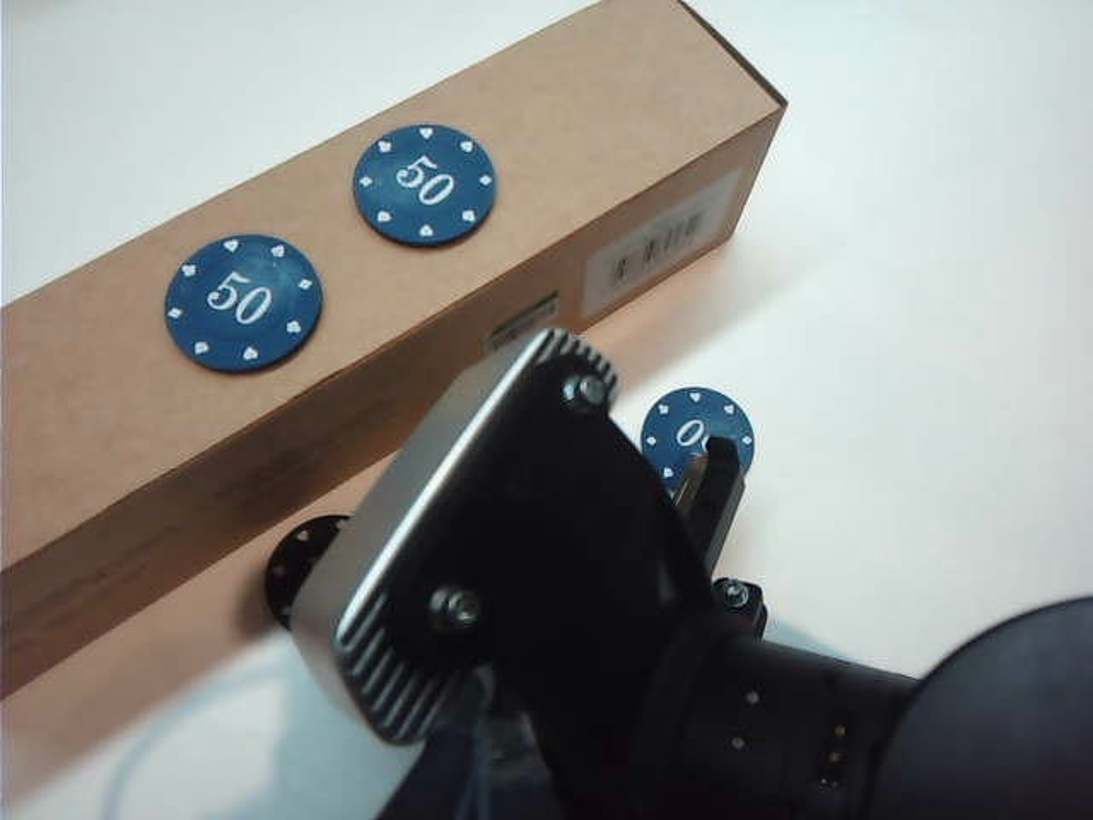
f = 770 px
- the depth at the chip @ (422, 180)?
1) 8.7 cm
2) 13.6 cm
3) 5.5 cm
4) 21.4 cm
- 4)
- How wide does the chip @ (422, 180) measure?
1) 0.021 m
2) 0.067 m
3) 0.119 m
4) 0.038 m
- 4)
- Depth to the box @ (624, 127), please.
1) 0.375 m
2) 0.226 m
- 2)
